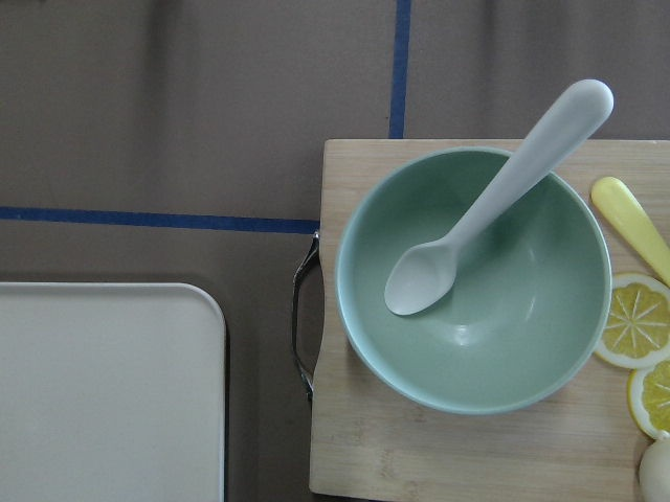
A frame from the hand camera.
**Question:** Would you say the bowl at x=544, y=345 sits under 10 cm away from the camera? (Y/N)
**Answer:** N

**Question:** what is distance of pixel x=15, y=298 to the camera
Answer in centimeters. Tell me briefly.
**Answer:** The distance between the lens and pixel x=15, y=298 is 37.1 cm.

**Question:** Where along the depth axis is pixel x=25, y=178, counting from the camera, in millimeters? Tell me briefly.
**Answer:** Seen from the camera, pixel x=25, y=178 lies at a depth of 375 mm.

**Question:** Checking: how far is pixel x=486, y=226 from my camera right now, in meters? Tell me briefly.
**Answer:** Relative to the camera, pixel x=486, y=226 sits at a depth of 0.256 m.

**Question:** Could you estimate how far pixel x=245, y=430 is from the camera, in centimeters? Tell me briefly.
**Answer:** From the viewpoint of this photo, pixel x=245, y=430 is 34.4 cm away.

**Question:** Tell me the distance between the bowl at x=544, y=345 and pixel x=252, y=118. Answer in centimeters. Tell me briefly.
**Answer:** The bowl at x=544, y=345 and pixel x=252, y=118 are 24.6 cm apart.

